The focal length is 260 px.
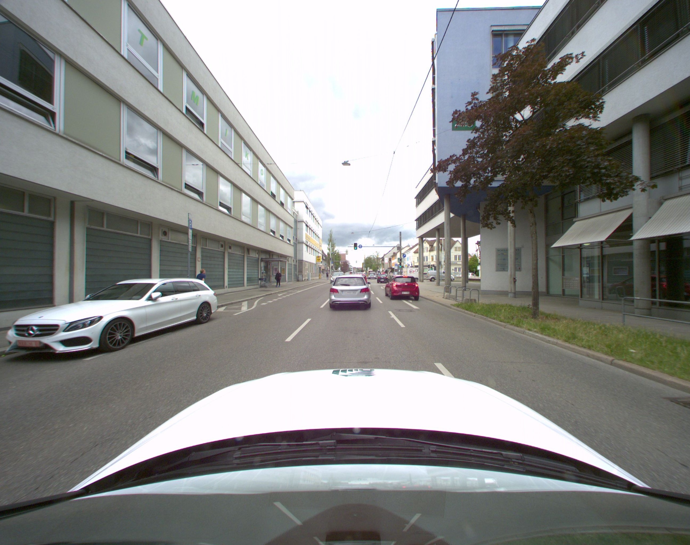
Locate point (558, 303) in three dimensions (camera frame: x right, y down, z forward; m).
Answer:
(10.55, 1.63, 13.03)

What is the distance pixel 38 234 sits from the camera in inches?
307

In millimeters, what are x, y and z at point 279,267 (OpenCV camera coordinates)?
(-8817, -420, 32539)

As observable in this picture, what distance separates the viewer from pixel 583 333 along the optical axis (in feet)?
19.3

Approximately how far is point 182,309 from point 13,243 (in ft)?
16.3

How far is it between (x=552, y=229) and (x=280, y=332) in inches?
801

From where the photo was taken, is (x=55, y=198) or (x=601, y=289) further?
(x=601, y=289)

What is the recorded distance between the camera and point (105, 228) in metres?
9.77

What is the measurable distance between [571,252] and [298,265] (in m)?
34.9

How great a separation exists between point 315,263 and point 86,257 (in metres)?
46.2

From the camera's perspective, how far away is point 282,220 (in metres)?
30.8

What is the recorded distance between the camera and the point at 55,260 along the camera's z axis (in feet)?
26.8

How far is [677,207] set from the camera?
812cm

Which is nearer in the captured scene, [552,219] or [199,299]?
[199,299]

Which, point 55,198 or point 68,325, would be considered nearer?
point 68,325

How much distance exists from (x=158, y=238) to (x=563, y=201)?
77.2 ft

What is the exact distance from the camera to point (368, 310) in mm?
10556

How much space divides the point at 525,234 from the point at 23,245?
24.7 meters

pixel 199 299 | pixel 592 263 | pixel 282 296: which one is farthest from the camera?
pixel 282 296

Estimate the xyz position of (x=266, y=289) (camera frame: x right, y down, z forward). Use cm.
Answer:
(-762, 166, 2359)

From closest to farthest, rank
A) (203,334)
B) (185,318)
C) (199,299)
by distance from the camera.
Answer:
(203,334), (185,318), (199,299)

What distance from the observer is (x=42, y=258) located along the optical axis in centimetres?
789

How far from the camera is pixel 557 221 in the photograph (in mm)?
18489
